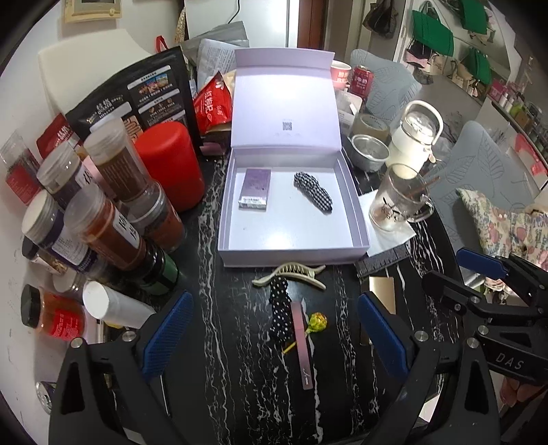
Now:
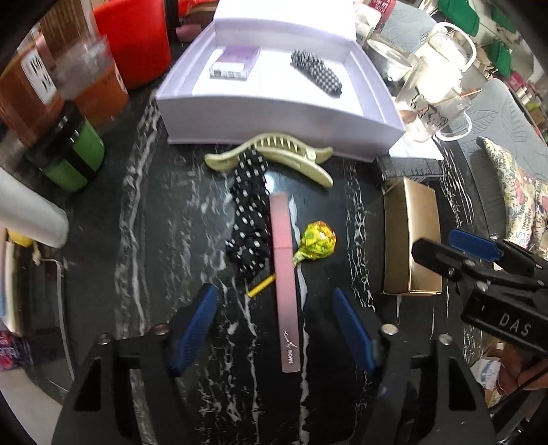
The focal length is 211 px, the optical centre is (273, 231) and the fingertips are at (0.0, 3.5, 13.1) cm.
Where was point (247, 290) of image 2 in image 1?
[282, 350]
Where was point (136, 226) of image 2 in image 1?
[214, 320]
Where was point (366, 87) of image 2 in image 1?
[350, 203]
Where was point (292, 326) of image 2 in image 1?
[307, 365]
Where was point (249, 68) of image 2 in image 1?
[266, 198]
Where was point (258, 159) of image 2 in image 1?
[282, 282]
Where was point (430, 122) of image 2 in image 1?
[396, 219]
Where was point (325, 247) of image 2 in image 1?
[321, 326]
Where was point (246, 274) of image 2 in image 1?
[281, 342]
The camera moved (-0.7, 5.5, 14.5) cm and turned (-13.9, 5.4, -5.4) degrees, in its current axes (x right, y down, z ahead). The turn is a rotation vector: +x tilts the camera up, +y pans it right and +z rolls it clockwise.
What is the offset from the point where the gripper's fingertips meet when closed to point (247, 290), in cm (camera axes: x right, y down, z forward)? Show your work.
Match in image 1: (282, 350)
Lens distortion: too large to triangulate
Depth ≈ 15.0 cm
Right of the camera ≈ -1.9 cm
Down from the camera ≈ 4.4 cm
Offset = (right, down, depth) − fingertips = (-1.9, 4.4, 15.0) − (0.0, 3.5, 13.1) = (-1.9, 0.9, 1.9) cm
Between the fingers? no
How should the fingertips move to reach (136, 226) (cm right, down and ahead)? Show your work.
Match in image 1: (214, 320)
Lens distortion: too large to triangulate
Depth ≈ 15.1 cm
Right of the camera ≈ -11.6 cm
Down from the camera ≈ -0.5 cm
Offset = (right, down, depth) − fingertips = (-11.6, -0.5, 15.1) − (0.0, 3.5, 13.1) = (-11.6, -4.0, 2.0) cm
Between the fingers? no
